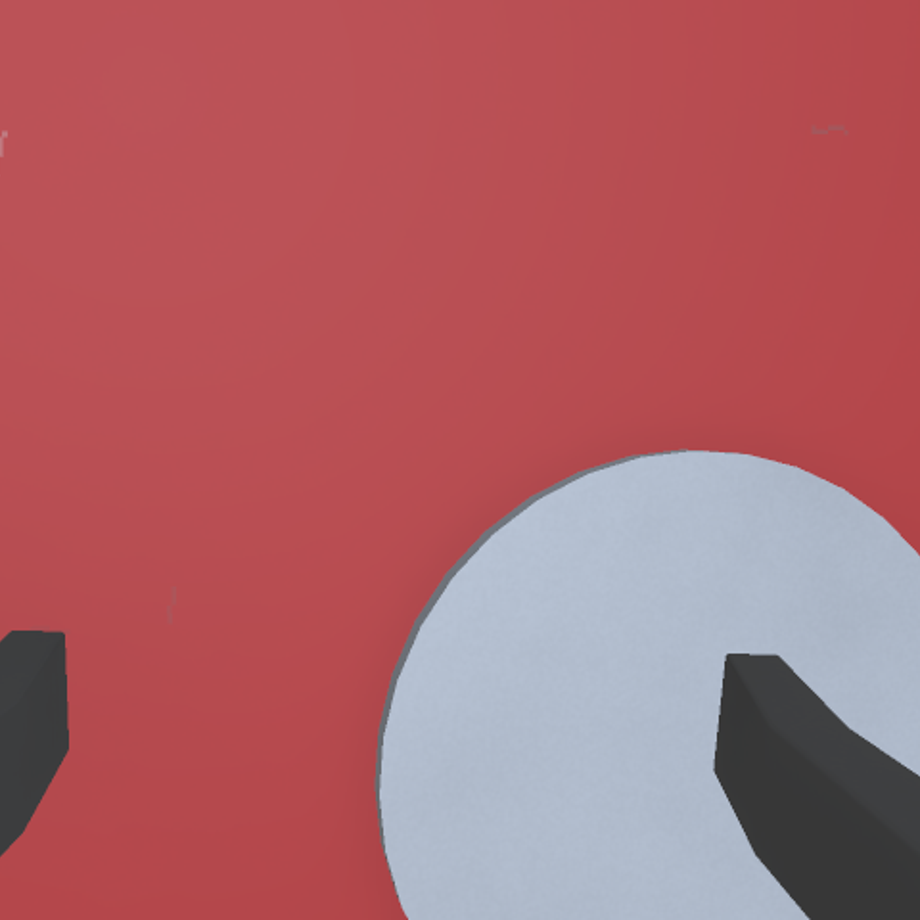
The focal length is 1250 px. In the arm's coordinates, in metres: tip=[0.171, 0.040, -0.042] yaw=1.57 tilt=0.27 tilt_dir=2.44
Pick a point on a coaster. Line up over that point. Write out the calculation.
Coaster: at (620, 687)
Where the gripper would land: (366, 665)
Offset right in the picture ~ 0.034 m
Offset up in the picture ~ -0.002 m
Picture right, in the arm's axes = (cos(yaw), sin(yaw)) = (cos(1.57), sin(1.57)) = (0.001, 1.000)
Picture up, in the arm's axes = (-sin(yaw), cos(yaw)) = (-1.000, 0.001)
Move = offset right * picture right + offset up * picture up = 0.034 * (0.001, 1.000) + (-0.002) * (-1.000, 0.001) = (0.002, 0.034) m
Target = tip + move = (0.171, 0.040) + (0.002, 0.034) = (0.173, 0.074) m
Length of the move = sqrt(0.002**2 + 0.034**2) = 0.034 m
Lined up before the move (within 0.02 m)? 0.034 >= 0.02, so no
